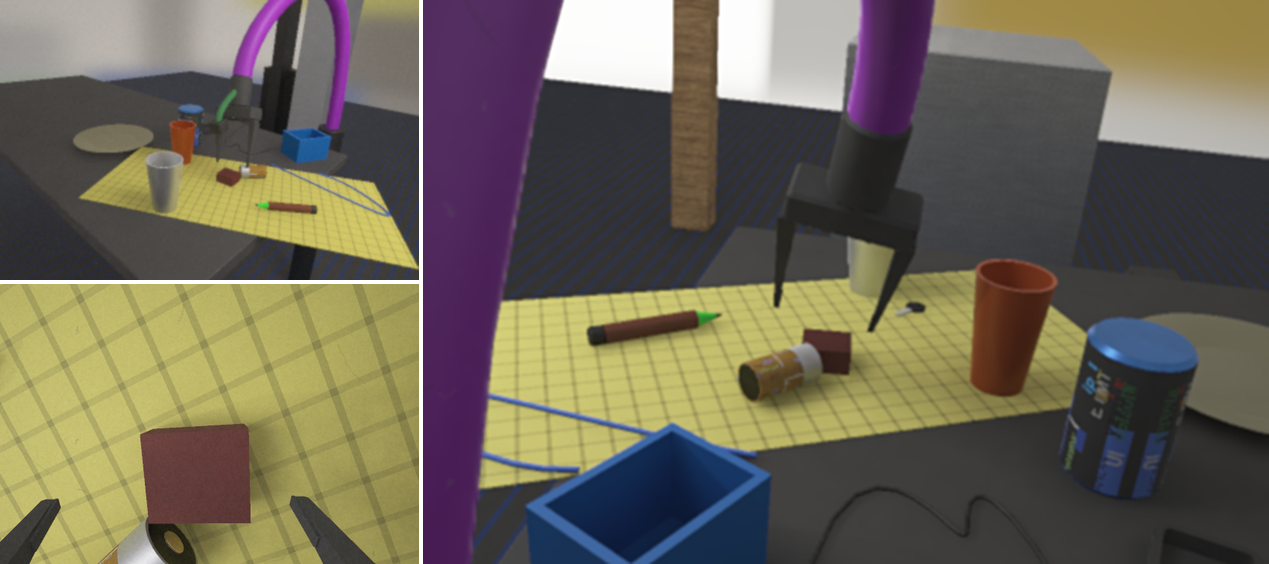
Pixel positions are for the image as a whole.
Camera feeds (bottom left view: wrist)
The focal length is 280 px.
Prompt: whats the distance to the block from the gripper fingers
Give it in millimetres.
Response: roughly 22 mm

